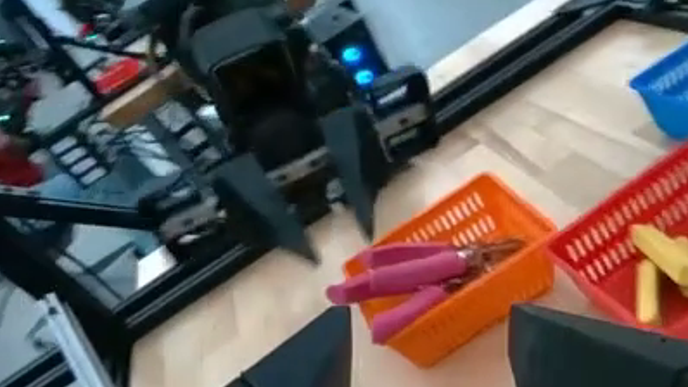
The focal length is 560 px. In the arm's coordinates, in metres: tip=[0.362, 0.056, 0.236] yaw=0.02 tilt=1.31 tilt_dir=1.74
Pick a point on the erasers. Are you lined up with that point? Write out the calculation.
Erasers: at (678, 256)
Spot straight below the gripper: below the picture
Offset right in the picture ~ 0.086 m
Offset up in the picture ~ 0.205 m
Picture right, in the arm's axes = (cos(yaw), sin(yaw)) = (cos(0.02), sin(0.02)) = (1.000, 0.020)
Picture up, in the arm's axes = (-sin(yaw), cos(yaw)) = (-0.020, 1.000)
Move = offset right * picture right + offset up * picture up = 0.086 * (1.000, 0.020) + 0.205 * (-0.020, 1.000) = (0.082, 0.207) m
Target = tip + move = (0.362, 0.056) + (0.082, 0.207) = (0.444, 0.263) m
Length of the move = sqrt(0.082**2 + 0.207**2) = 0.223 m
Lined up (within 0.02 m)? 0.223 >= 0.02, so no
